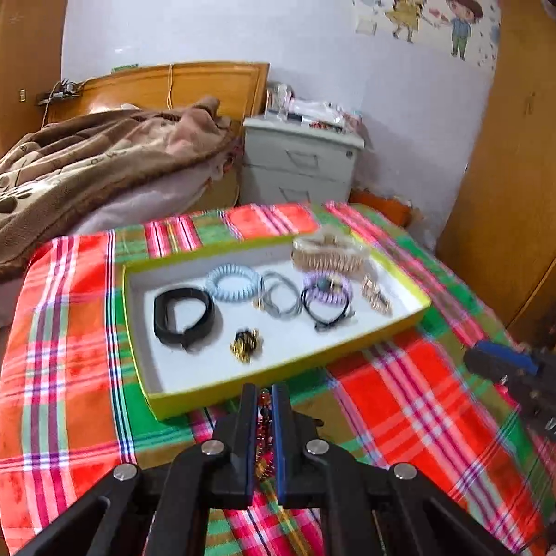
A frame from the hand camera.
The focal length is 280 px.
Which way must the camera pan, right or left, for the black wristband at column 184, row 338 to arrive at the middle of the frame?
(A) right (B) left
(B)
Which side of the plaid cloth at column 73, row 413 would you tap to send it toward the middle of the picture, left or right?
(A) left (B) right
(A)
